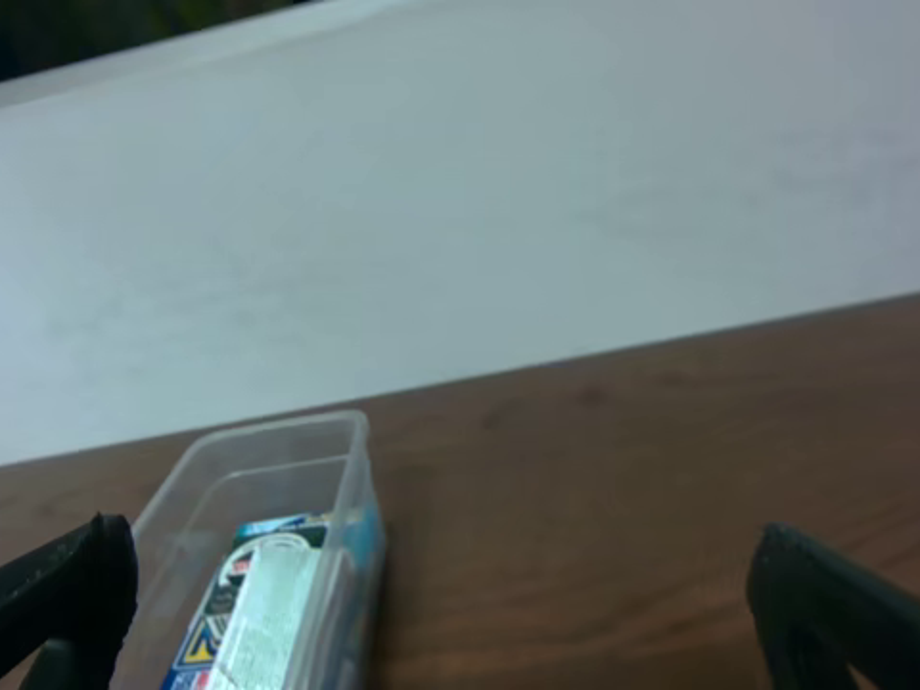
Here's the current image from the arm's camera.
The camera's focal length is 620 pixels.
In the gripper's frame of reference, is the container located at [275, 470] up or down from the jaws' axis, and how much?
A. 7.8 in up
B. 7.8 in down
B.

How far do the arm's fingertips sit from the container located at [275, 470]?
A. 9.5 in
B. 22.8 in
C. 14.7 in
C.

